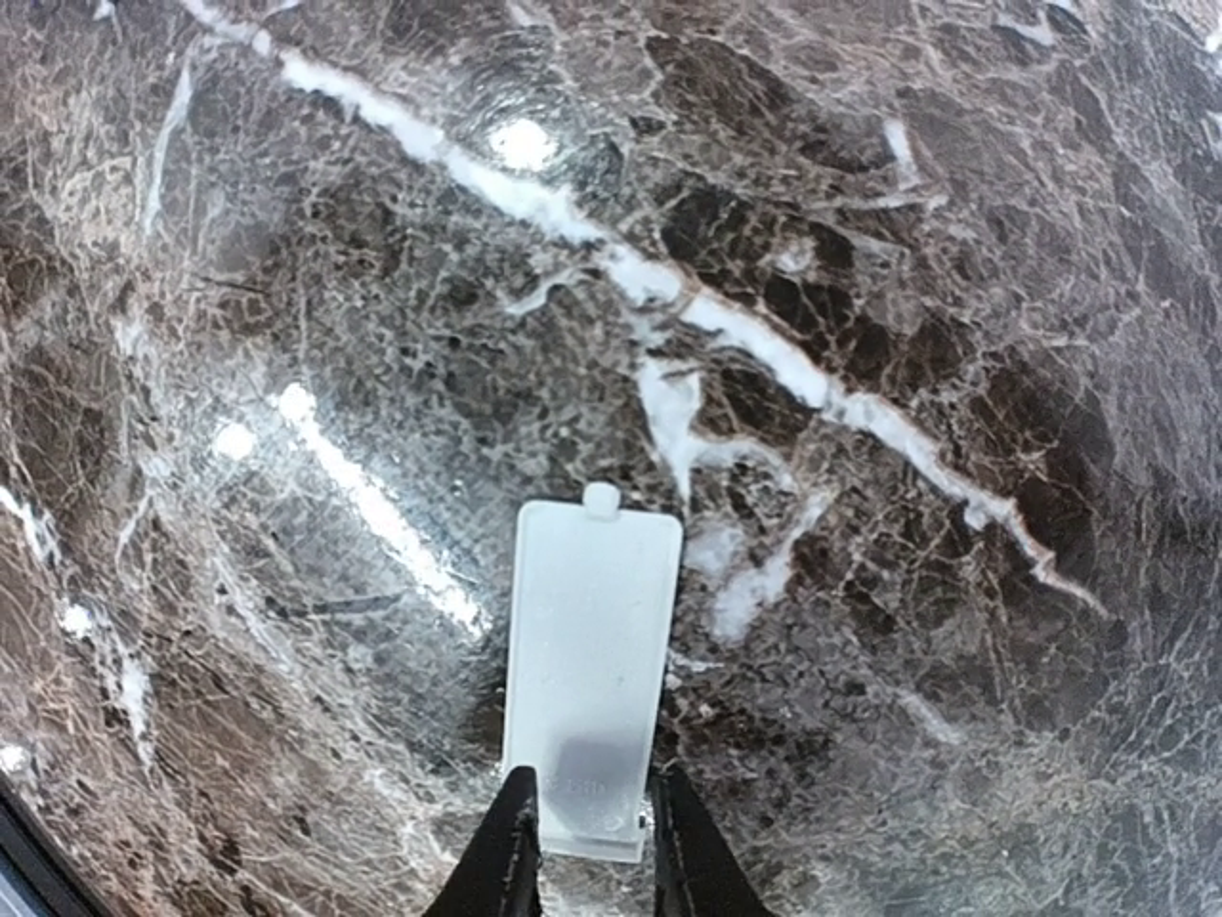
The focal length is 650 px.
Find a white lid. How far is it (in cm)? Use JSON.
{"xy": [596, 568], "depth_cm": 9.6}
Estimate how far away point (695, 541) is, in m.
0.095
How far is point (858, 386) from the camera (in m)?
0.090
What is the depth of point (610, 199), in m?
0.090
